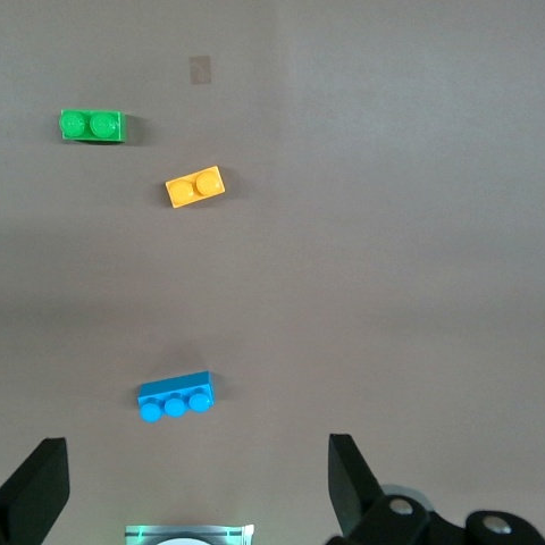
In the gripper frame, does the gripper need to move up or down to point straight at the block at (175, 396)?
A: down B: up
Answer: A
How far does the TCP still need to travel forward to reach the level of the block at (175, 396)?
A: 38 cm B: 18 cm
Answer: A
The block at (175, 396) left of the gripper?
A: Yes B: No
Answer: A
